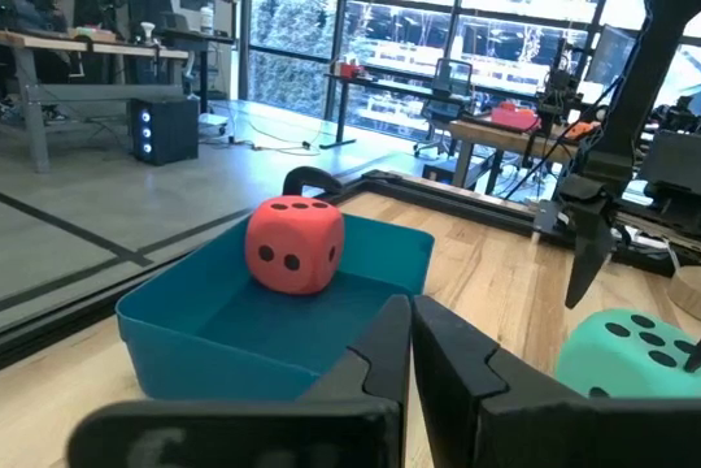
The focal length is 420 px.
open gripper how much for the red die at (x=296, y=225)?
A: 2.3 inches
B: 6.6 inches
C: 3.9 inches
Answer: C
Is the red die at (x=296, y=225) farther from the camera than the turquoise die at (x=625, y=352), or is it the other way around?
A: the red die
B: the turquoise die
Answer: A
